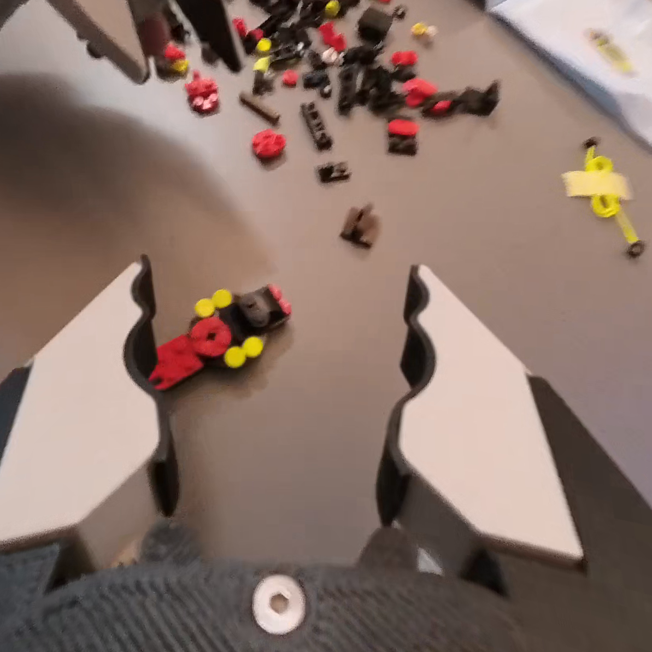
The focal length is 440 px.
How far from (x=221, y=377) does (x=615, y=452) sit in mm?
170

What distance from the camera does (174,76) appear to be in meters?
0.225

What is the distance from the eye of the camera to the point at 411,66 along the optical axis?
10.18 inches

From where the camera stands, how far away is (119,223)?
193mm

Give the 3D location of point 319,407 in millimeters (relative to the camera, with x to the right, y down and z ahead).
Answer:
(-4, 33, 186)

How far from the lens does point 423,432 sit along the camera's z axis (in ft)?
0.258

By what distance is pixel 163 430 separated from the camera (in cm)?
7.5

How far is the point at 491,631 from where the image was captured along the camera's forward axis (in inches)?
2.05

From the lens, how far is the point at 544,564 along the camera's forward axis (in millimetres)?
63

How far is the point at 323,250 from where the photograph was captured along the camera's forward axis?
210mm

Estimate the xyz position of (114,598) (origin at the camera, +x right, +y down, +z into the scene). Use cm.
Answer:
(-2.4, 3.1, 5.0)

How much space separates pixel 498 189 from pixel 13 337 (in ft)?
0.797

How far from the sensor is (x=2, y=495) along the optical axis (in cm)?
6.2

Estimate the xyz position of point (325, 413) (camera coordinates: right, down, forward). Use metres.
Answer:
(-0.001, 0.036, 0.186)
